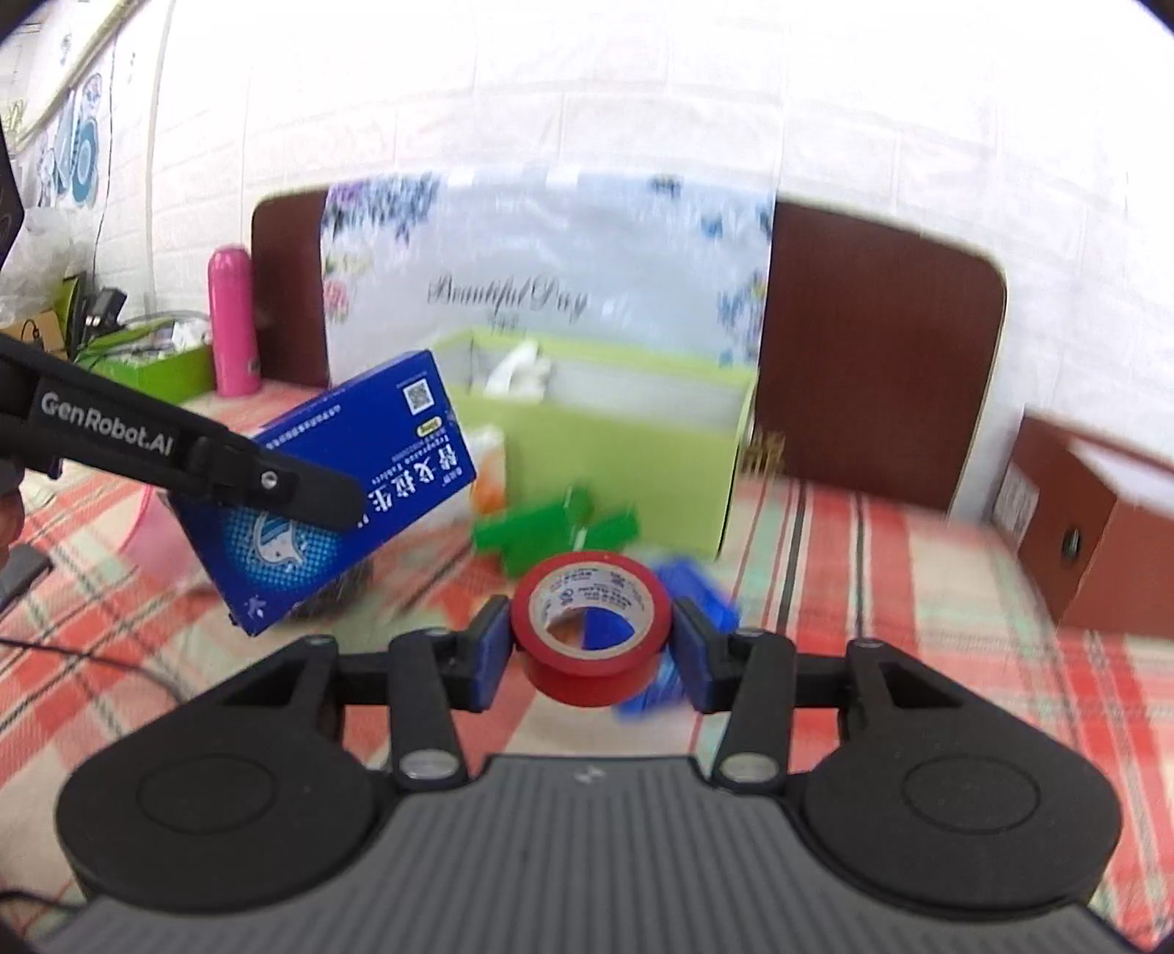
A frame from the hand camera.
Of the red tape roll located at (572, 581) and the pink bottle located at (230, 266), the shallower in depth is the red tape roll.
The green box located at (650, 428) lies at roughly 32 centimeters from the camera.
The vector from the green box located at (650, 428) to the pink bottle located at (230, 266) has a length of 58 centimeters.
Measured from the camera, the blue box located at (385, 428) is 18 centimeters away.
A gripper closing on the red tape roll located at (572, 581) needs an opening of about 4 centimeters.
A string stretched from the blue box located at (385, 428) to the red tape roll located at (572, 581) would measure 9 centimeters.
